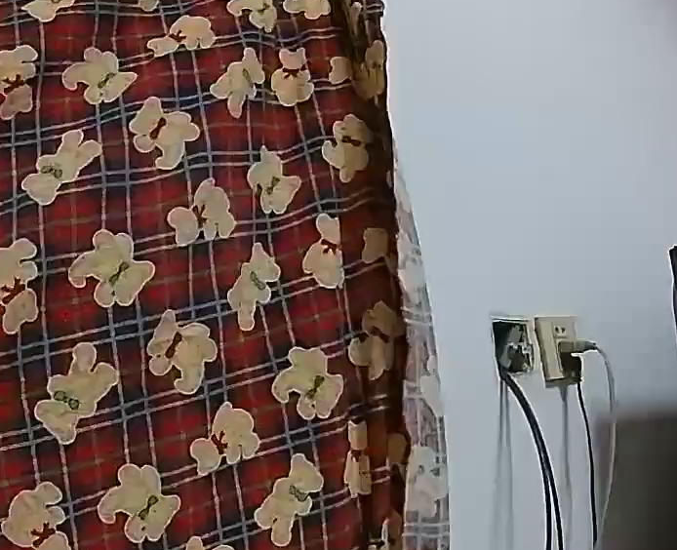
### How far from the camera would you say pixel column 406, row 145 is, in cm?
Approximately 77.1 centimeters

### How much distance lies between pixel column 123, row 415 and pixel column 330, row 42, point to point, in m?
Approximately 0.503 meters

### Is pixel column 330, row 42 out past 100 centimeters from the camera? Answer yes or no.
No

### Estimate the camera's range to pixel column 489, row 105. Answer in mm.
Approximately 876 millimeters

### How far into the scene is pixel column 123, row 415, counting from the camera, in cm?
Approximately 48.2 centimeters

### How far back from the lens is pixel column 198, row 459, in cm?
Approximately 51.7 centimeters

